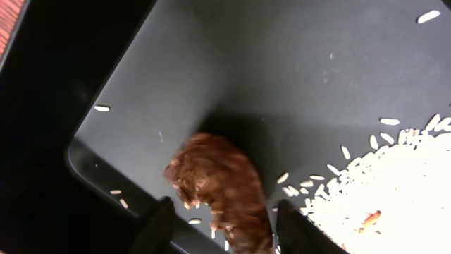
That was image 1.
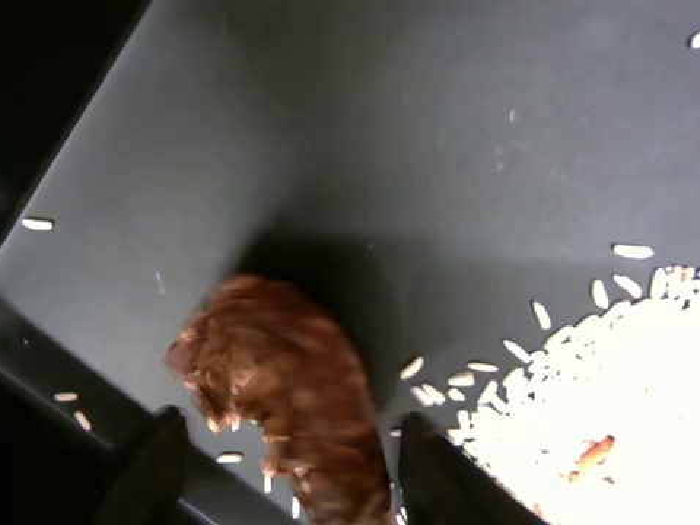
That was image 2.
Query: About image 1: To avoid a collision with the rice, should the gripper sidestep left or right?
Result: Left.
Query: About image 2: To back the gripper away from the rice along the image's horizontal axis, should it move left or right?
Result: Left.
